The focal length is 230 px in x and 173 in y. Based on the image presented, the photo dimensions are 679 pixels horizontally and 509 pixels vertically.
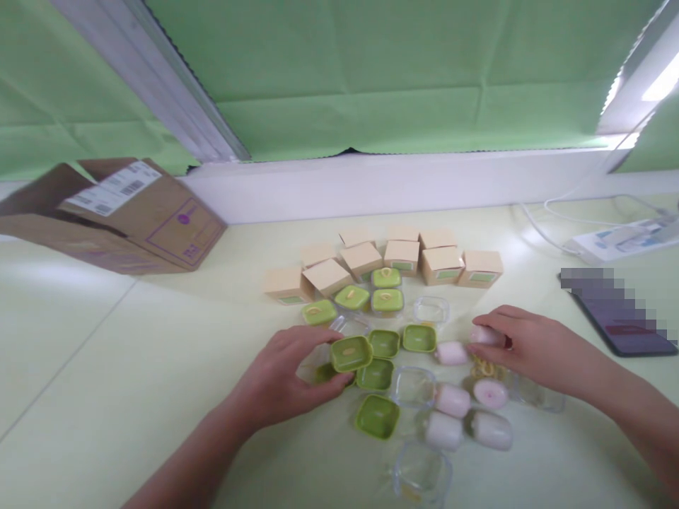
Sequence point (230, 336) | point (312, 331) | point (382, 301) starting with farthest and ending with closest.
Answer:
1. point (230, 336)
2. point (382, 301)
3. point (312, 331)

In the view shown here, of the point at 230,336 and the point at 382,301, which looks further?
the point at 230,336

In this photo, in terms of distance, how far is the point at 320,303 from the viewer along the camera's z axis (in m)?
0.33

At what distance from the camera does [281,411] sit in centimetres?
22.4

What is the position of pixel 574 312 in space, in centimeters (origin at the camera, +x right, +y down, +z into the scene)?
(33.7, 11.2, 26.9)

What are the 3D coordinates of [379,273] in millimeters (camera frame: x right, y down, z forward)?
(61, 39, 342)

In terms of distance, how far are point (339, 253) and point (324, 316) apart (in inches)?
4.92

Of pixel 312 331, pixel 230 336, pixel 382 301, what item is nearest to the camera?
pixel 312 331

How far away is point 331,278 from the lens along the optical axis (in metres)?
0.34

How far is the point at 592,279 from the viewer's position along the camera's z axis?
0.28 metres

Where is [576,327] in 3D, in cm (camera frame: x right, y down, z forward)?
(32.8, 13.6, 25.8)

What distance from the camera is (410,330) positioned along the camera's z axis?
30.7 centimetres

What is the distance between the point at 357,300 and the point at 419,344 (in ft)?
0.38

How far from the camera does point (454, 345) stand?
258 millimetres

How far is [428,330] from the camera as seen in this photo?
0.30 metres

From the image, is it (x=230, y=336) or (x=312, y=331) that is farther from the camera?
(x=230, y=336)

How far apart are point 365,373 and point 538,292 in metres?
0.30

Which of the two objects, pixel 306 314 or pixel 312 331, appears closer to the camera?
pixel 312 331

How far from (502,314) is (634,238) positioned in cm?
31.6

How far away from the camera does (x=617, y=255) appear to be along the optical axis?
289mm

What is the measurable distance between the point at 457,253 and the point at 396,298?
5.05 inches

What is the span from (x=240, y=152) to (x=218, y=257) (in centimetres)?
28.6

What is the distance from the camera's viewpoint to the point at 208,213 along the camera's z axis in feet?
1.76
